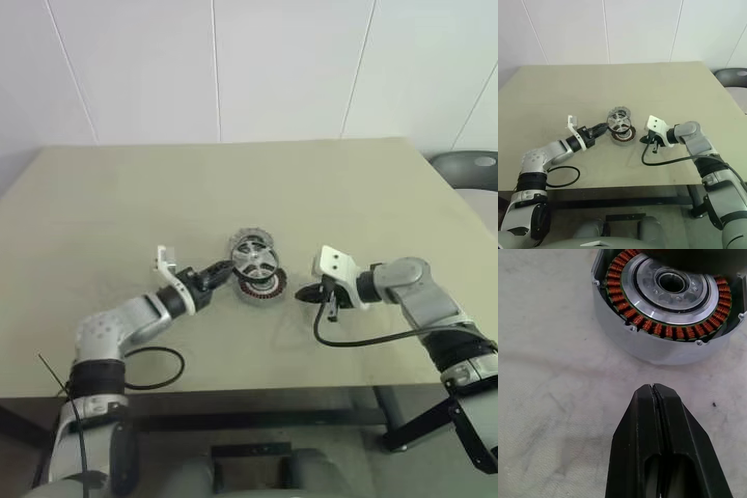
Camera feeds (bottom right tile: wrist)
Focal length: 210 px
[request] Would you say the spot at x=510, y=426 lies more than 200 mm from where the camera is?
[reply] No.
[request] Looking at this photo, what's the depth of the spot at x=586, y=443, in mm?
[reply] Roughly 107 mm from the viewpoint.
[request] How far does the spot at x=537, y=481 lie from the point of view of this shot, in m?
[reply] Roughly 0.100 m from the viewpoint.
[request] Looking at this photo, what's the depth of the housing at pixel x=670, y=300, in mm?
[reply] Its depth is about 115 mm.
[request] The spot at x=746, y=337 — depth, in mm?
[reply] Approximately 137 mm.
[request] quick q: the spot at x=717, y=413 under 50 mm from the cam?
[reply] No.
